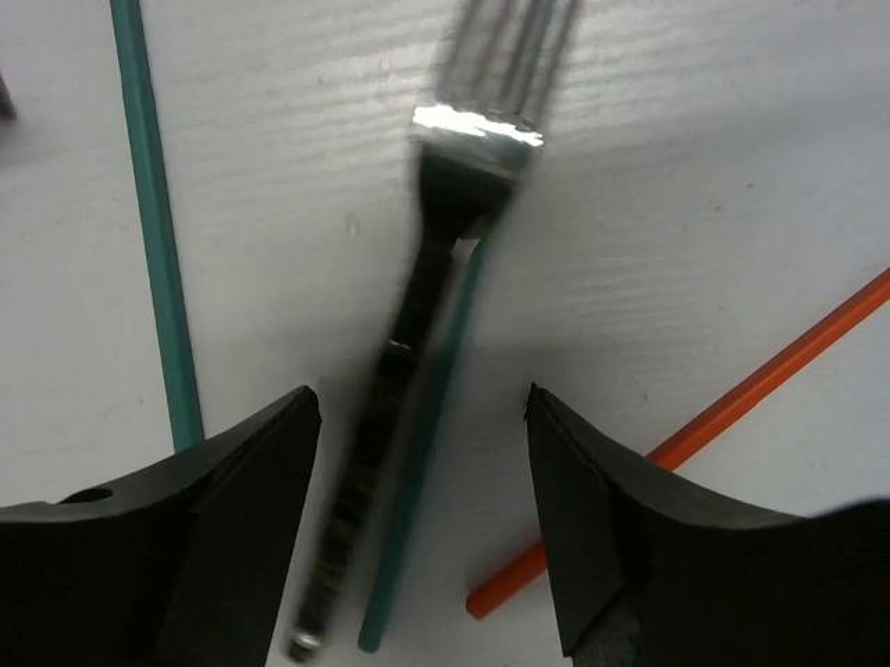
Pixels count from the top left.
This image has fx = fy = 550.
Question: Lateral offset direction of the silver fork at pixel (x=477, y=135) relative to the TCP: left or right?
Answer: Right.

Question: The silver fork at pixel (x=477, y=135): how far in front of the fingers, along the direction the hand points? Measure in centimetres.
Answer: ~3.8 cm.

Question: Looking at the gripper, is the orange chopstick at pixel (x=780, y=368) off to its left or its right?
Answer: Right.

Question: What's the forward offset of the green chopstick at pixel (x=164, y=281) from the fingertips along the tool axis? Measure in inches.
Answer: ~0.9 in.

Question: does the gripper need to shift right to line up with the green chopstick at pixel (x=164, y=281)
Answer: No.

